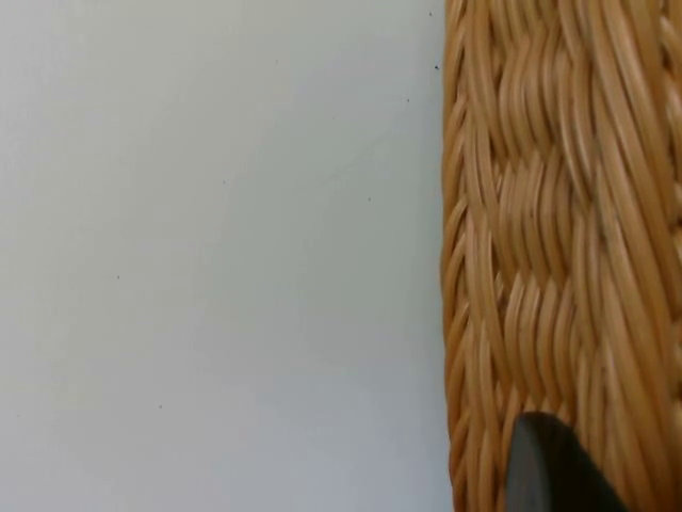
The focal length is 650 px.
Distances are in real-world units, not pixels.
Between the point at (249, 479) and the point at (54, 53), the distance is 179 millimeters.
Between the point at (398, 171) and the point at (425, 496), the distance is 151 millimeters.
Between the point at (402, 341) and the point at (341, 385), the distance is 35 millimeters.
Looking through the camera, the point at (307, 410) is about 280 millimeters away.
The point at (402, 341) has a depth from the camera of 299 millimeters.
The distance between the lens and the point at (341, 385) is 286 millimeters.
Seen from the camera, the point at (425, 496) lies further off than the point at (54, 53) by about 67 millimeters.
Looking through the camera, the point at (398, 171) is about 297 millimeters away.
